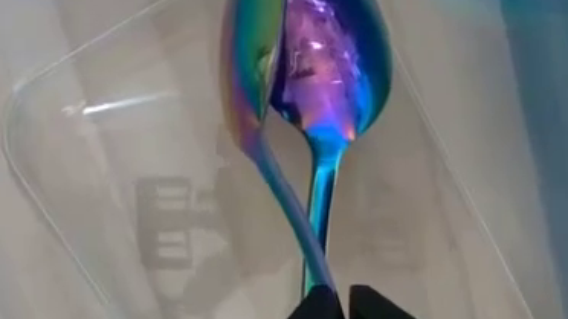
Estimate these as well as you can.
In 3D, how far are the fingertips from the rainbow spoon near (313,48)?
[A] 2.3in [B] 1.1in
A
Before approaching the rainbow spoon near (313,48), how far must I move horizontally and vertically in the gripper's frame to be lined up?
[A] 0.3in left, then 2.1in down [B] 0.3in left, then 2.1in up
B
